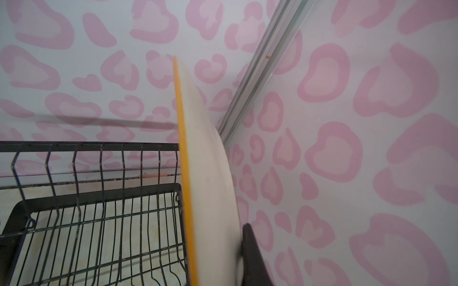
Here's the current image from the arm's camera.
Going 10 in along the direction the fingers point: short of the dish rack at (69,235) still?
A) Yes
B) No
B)
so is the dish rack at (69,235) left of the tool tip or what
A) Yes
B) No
A)
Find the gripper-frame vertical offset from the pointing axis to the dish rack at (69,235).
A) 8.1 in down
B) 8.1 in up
A)
